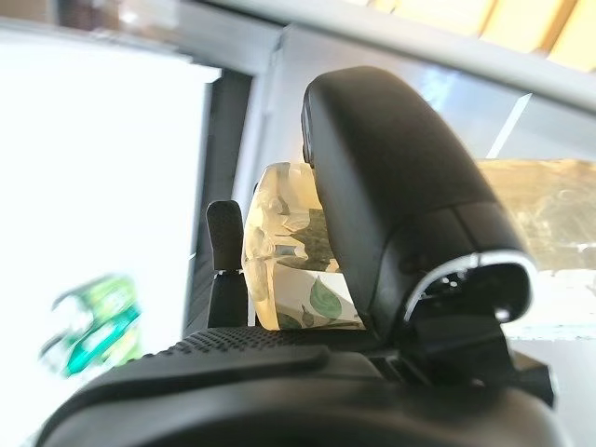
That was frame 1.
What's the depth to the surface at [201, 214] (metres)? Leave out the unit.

0.538

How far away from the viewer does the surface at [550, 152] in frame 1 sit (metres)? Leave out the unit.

0.267

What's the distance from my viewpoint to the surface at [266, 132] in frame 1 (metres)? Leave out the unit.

0.380

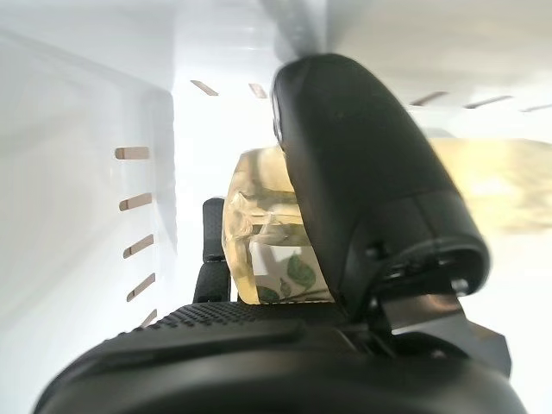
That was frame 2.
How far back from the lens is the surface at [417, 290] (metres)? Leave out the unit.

0.049

